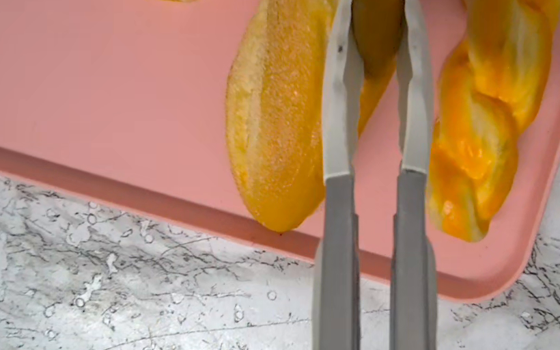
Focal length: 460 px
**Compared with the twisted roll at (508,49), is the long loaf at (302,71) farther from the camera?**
No

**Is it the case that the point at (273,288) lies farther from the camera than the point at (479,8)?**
Yes

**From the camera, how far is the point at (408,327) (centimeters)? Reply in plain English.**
Along the camera's viewing axis, the point at (408,327) is 7.5 centimetres out.

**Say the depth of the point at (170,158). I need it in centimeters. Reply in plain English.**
The camera is separated from the point at (170,158) by 26.9 centimetres.

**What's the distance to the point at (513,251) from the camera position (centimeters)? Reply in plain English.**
Judging by eye, the point at (513,251) is 22.6 centimetres from the camera.

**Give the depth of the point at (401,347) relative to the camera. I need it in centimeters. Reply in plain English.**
Measured from the camera, the point at (401,347) is 7.4 centimetres away.

